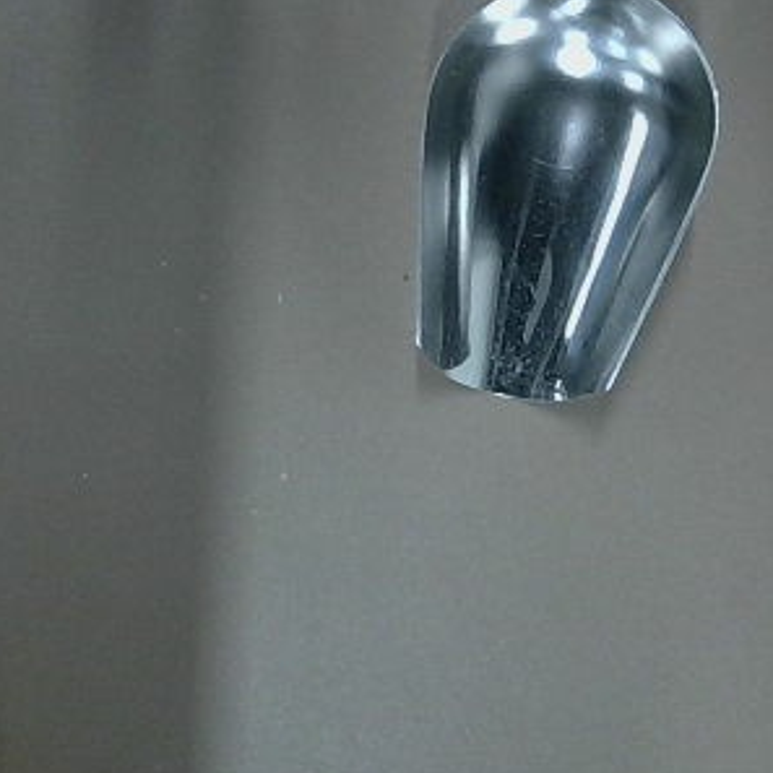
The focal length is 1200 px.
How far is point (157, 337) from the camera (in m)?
0.433
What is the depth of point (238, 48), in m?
0.437
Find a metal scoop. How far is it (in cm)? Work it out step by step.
Pixel: (568, 141)
Opposite edges: (472, 19), (707, 66)
Size in pixels = sqrt((707 - 472)^2 + (66 - 19)^2) = 240 px
Real size: about 8.0 cm
Distance = focal length * real size / size in pixels = 1200 * 8.0 / 240 = 40.0 cm
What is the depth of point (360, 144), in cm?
43.8
